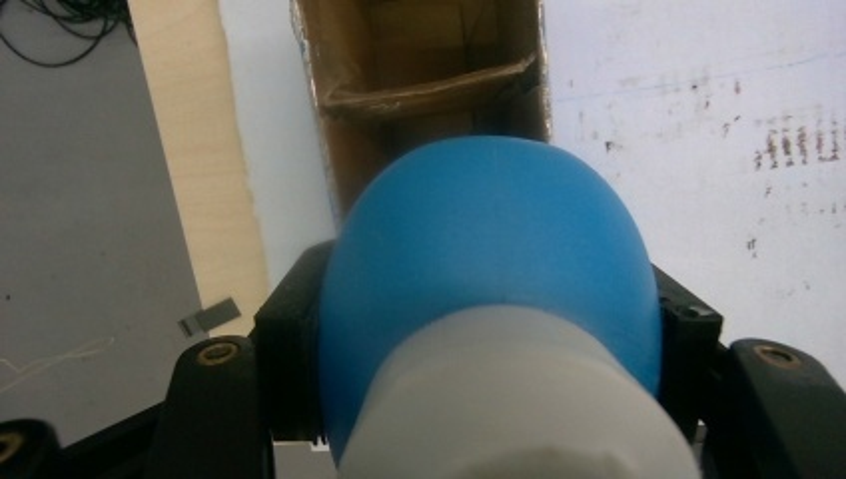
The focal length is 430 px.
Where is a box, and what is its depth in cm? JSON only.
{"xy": [427, 68], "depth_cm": 34.0}
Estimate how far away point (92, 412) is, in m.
1.195
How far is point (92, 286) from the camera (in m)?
1.120
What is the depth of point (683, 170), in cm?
34.6
